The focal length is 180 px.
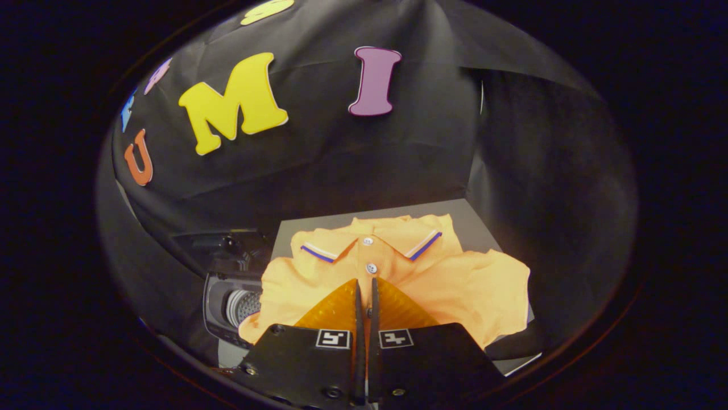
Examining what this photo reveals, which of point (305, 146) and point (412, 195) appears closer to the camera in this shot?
point (305, 146)

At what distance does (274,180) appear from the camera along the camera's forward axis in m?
0.602

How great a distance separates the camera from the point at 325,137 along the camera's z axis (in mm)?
536

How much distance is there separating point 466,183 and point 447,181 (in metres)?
0.075

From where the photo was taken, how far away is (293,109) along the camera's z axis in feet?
1.386

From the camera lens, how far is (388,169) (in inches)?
27.43

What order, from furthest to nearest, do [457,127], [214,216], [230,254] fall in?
[214,216] → [457,127] → [230,254]

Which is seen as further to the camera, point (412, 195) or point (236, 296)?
point (412, 195)

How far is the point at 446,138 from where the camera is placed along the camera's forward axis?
543 mm

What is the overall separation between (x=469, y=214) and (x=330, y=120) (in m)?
0.479

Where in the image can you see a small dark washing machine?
(219,313)

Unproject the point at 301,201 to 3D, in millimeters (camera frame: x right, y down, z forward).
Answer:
(-280, -29, 725)

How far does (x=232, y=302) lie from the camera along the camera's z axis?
1.425ft

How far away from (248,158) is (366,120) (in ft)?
1.365

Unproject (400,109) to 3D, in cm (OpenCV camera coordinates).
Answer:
(10.2, -36.8, 50.7)

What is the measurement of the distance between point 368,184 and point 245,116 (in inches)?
21.56

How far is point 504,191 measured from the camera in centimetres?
46.4

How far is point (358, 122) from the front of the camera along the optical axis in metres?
0.522

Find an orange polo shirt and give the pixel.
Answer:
[455, 285]
